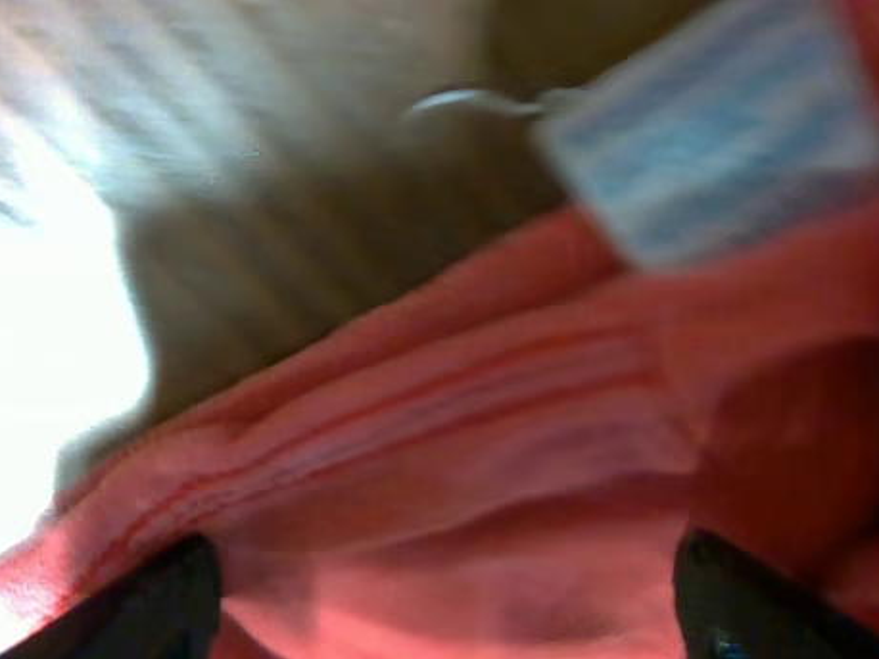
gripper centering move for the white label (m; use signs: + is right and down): [0.034, -0.063]
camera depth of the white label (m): 0.078
